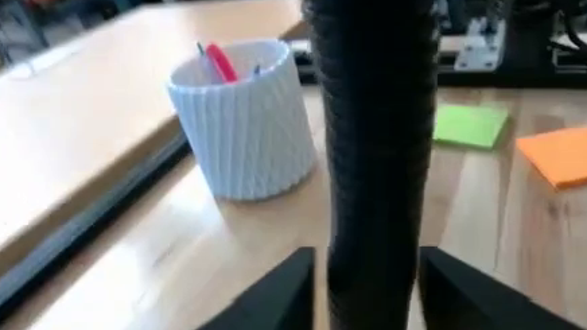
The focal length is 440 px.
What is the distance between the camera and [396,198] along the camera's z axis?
0.259 ft

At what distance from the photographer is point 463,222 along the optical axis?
342mm

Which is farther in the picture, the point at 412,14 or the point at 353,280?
the point at 353,280

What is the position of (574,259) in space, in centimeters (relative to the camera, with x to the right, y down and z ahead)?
(19.8, 6.6, 28.7)

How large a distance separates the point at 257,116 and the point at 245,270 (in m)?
0.129

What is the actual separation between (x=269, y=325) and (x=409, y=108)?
41 millimetres

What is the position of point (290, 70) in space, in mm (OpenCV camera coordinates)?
(-2, -82, 391)

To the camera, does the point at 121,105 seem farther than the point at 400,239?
Yes

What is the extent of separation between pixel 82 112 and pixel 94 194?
0.264m

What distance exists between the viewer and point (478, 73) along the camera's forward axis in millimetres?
516

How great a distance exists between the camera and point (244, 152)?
0.393 metres

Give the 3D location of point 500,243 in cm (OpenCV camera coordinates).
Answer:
(15.7, 5.9, 31.5)

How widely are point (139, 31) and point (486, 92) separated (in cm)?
99.1

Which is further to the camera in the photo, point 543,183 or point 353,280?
point 543,183

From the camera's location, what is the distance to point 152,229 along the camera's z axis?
0.429 metres

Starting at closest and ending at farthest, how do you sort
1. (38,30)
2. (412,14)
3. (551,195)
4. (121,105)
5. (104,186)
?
(412,14) → (551,195) → (104,186) → (121,105) → (38,30)

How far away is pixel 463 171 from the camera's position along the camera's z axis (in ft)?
1.300

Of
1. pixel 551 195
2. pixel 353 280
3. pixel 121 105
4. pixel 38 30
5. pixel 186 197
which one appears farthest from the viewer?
pixel 38 30

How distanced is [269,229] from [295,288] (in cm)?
31.4

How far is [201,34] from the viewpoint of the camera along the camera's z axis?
3.479 ft

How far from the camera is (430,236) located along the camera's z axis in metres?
0.338

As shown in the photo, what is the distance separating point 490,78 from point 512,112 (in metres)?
0.069

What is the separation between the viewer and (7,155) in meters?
0.699
